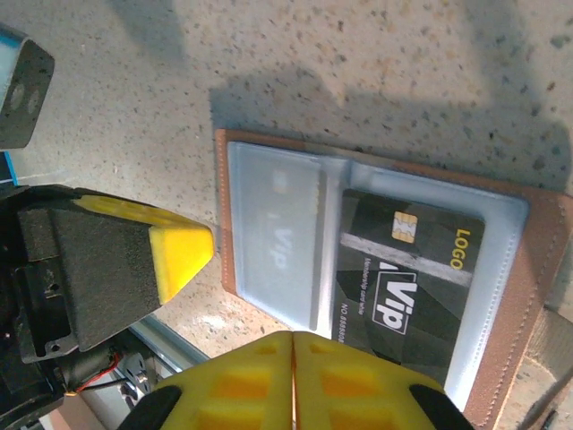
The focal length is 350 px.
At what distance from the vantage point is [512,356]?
124 mm

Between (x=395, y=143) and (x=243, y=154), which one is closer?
(x=395, y=143)

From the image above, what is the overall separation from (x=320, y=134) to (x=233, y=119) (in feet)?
0.185

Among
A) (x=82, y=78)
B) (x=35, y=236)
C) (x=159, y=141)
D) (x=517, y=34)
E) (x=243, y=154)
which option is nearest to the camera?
(x=517, y=34)

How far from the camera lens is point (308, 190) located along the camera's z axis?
15.3 centimetres

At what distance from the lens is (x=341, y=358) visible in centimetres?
7.3

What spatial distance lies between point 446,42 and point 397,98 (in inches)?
0.93

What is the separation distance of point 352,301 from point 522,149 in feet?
0.292

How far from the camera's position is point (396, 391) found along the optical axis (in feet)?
0.198

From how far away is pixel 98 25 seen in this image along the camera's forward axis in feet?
0.803

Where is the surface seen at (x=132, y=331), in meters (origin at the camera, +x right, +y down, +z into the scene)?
(-0.169, 0.123, 0.381)

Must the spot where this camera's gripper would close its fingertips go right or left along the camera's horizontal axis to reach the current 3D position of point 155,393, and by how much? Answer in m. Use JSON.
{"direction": "left", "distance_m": 0.025}

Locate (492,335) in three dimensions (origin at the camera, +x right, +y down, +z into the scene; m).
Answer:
(0.073, 0.042, 0.124)

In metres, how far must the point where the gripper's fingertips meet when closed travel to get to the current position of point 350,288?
0.069

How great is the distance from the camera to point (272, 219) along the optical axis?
173 millimetres

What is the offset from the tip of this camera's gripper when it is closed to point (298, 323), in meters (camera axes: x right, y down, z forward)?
(0.004, 0.021, 0.094)

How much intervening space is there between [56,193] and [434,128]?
15.9cm

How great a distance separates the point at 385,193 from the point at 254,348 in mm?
80

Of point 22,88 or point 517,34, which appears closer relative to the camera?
point 517,34

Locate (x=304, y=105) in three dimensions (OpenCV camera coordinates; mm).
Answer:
(8, -50, 156)

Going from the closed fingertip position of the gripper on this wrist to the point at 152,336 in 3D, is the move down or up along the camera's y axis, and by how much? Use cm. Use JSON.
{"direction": "down", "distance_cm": 8.5}

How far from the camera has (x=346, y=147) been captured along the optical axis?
0.149m

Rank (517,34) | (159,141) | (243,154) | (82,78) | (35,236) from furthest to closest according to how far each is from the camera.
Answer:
(82,78) > (159,141) > (243,154) > (35,236) > (517,34)

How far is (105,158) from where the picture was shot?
0.994 ft

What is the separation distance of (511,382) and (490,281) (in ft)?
0.136

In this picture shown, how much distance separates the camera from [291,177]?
0.157 metres

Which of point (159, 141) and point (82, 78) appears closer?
point (159, 141)
